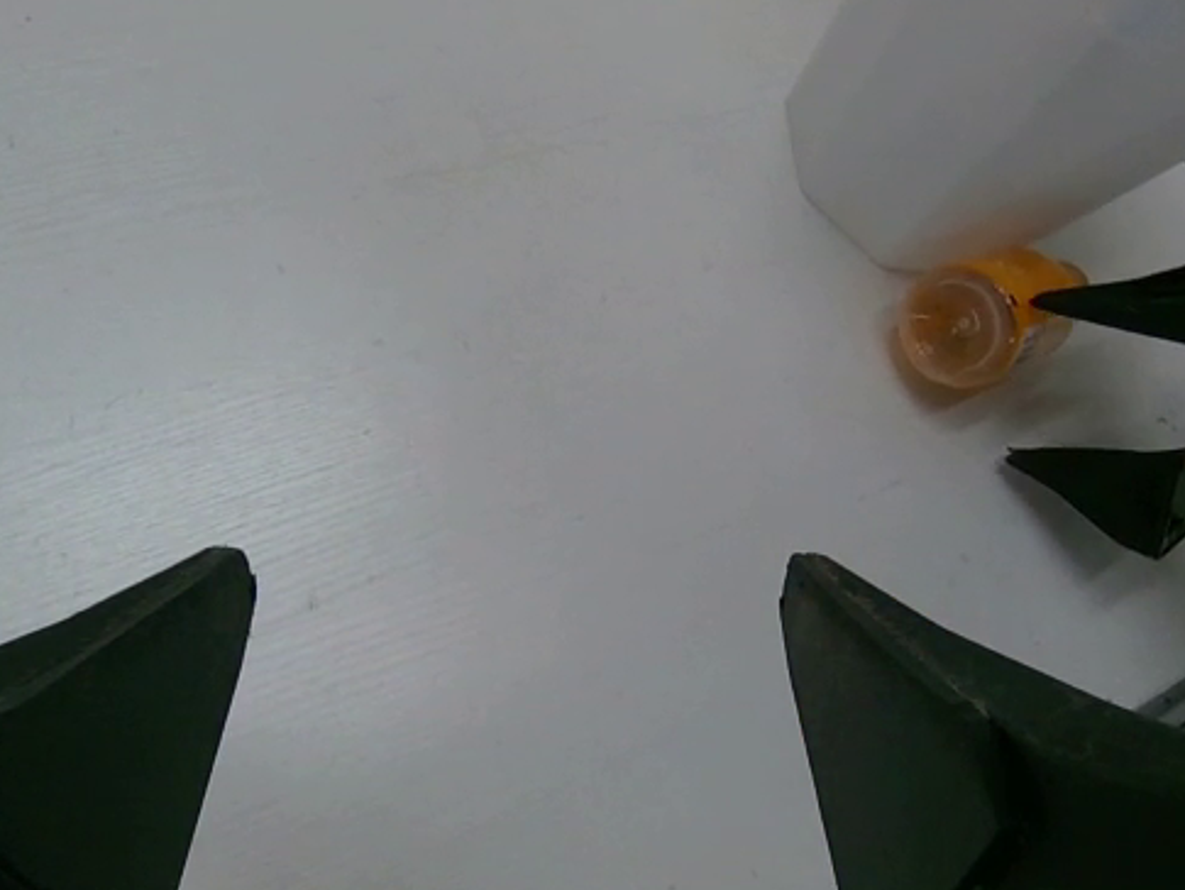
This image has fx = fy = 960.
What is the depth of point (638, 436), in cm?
45.9
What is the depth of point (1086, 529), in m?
0.53
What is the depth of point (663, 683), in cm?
42.5
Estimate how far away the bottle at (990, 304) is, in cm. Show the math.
Actual span ≈ 5.8 cm
Edge pixels: (980, 260), (1008, 373)
Span in the image = √((1008 - 980)² + (373 - 260)²) = 116 px
Depth = focal length · actual span / span in the image = 960 · 5.8 / 116 = 48.0 cm
